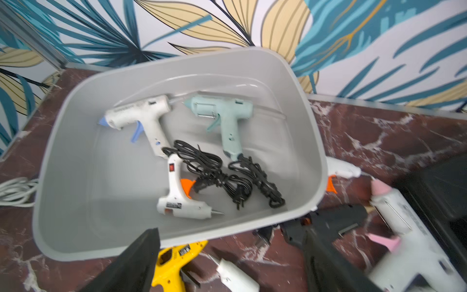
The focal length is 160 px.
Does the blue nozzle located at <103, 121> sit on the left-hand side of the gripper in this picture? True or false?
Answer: true
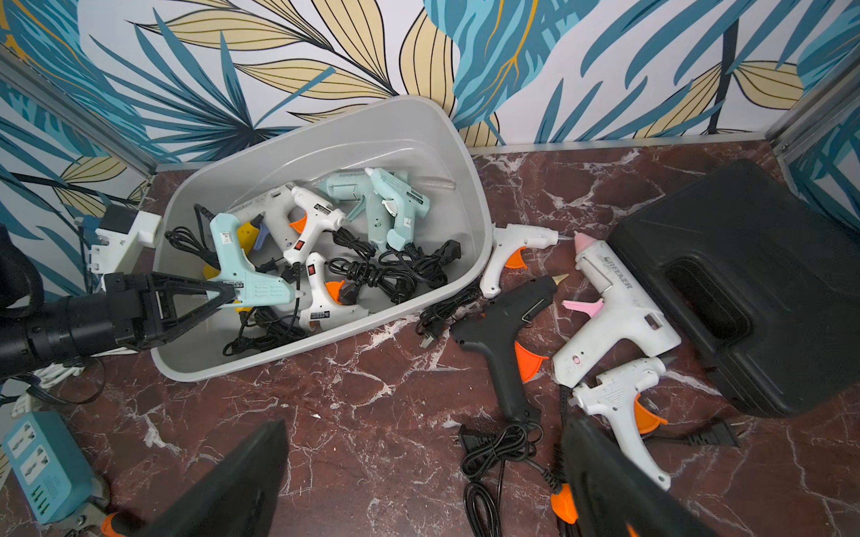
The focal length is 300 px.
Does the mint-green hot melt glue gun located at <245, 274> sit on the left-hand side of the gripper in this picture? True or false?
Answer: true
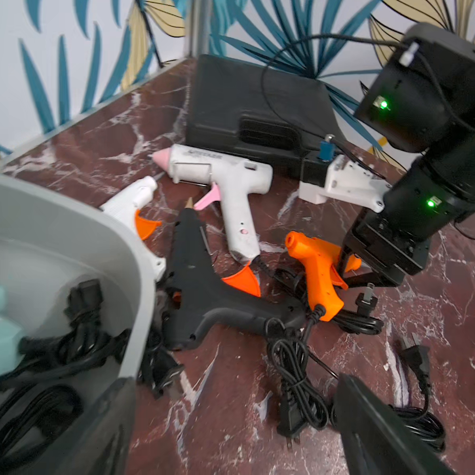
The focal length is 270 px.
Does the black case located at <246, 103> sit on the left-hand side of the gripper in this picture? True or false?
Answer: false
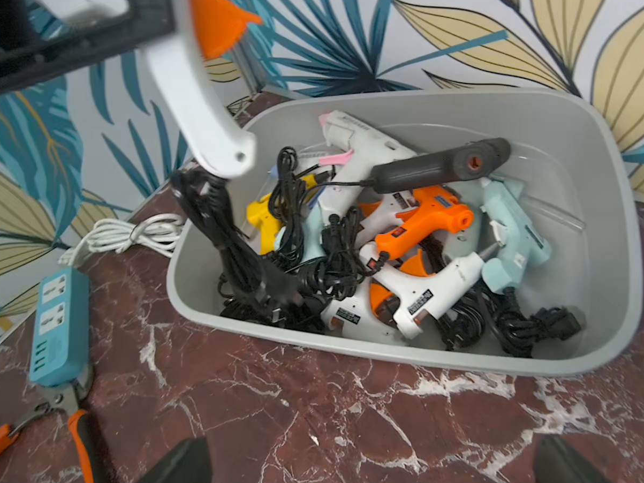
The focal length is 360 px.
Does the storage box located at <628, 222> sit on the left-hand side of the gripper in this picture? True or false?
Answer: false
